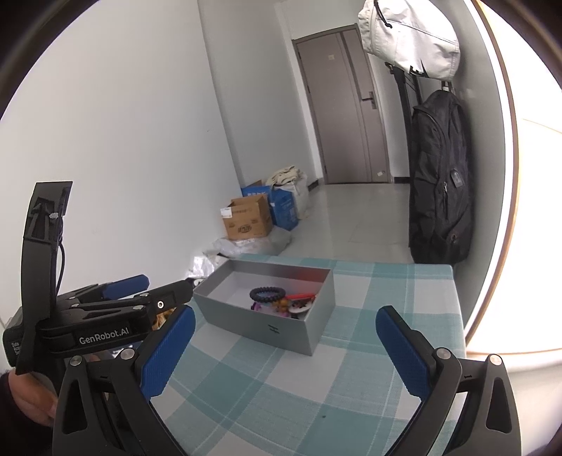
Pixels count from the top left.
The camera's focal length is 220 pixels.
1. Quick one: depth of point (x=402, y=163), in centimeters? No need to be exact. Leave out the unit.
205
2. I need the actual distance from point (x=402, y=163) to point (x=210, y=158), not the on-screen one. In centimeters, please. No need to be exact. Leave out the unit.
198
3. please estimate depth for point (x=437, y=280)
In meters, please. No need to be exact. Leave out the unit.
0.27
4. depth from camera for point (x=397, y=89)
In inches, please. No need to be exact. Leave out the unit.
64
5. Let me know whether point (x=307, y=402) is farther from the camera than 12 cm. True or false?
True
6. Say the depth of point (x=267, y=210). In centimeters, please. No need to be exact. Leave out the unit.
133
